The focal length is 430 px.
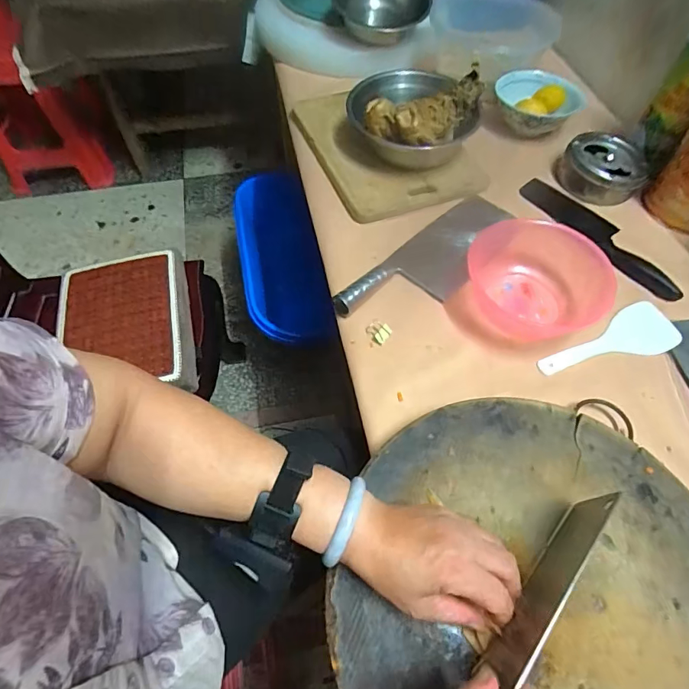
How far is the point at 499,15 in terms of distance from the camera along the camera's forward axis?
939 millimetres

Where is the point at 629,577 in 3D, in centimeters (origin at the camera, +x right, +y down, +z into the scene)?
(25.1, 20.5, 37.7)

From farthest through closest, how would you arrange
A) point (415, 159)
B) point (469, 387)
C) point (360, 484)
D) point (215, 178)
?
point (215, 178)
point (415, 159)
point (469, 387)
point (360, 484)

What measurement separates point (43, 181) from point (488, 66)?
1.470m

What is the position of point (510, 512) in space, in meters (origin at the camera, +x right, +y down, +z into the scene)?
(0.158, 0.160, 0.408)

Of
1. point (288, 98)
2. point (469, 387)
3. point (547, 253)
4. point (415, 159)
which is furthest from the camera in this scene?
point (288, 98)

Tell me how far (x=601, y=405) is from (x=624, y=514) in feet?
0.403

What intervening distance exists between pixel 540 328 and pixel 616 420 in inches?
5.35

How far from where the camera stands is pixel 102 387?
0.993 ft

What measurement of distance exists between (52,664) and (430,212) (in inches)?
25.20

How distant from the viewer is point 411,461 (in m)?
0.427

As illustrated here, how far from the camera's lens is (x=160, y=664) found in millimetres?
308

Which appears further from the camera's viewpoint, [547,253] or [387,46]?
[387,46]

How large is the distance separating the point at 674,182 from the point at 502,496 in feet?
1.983

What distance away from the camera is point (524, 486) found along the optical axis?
42.0cm

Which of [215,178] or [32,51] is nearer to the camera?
[32,51]

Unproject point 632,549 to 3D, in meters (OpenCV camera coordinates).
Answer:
(0.261, 0.186, 0.387)

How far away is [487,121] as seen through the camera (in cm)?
74.6

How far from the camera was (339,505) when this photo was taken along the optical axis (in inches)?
13.50

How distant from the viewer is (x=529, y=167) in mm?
741

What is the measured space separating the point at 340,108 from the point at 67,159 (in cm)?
111.8

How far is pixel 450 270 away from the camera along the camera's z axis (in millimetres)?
595

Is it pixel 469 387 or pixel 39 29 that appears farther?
pixel 39 29
